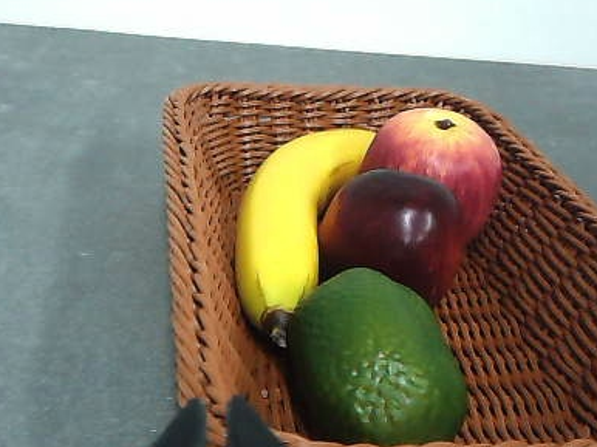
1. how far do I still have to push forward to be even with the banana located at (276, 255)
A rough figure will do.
approx. 17cm
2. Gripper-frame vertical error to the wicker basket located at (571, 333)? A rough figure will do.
down by 7cm
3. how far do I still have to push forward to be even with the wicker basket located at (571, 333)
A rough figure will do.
approx. 16cm
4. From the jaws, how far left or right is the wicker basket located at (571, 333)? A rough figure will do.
right by 15cm
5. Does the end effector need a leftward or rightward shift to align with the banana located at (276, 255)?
right
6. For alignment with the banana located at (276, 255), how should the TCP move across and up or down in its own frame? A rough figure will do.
right by 2cm, then down by 4cm
